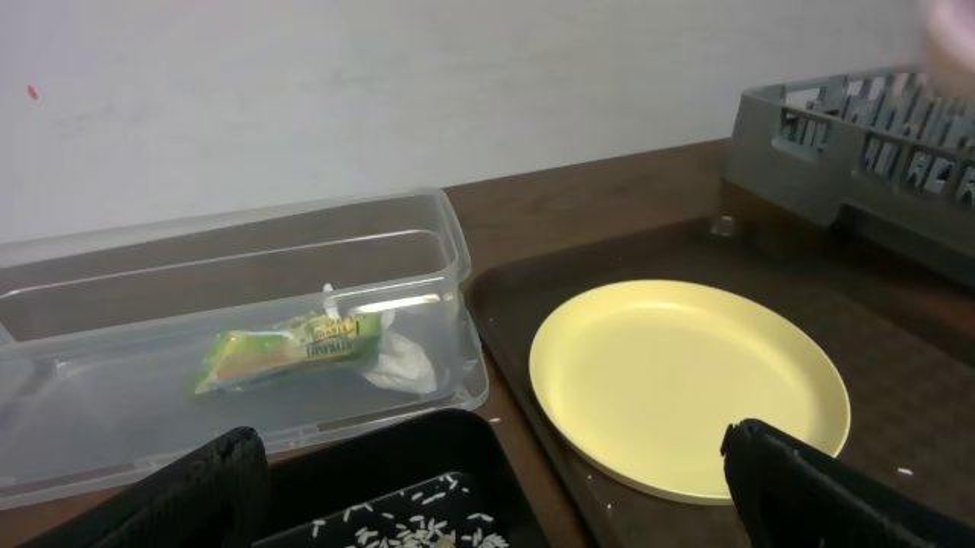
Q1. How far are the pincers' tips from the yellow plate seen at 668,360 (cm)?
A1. 27.2 cm.

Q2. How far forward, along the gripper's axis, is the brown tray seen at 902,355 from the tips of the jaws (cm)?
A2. 20.3 cm.

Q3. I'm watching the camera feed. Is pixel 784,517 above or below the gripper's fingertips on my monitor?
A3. Below.

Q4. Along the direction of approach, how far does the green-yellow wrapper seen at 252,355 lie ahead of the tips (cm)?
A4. 20.4 cm.

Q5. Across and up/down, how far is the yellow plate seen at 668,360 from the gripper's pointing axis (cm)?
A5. Right 12.1 cm / down 12.9 cm.

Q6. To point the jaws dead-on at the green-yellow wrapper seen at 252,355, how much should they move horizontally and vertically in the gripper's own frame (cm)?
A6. Left 16.2 cm / down 12.4 cm.

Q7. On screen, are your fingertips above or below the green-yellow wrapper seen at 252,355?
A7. Below.

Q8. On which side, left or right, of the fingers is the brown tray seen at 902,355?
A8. Right.

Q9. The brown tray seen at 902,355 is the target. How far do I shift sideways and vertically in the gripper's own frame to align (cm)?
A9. Right 27.8 cm / down 12.2 cm.

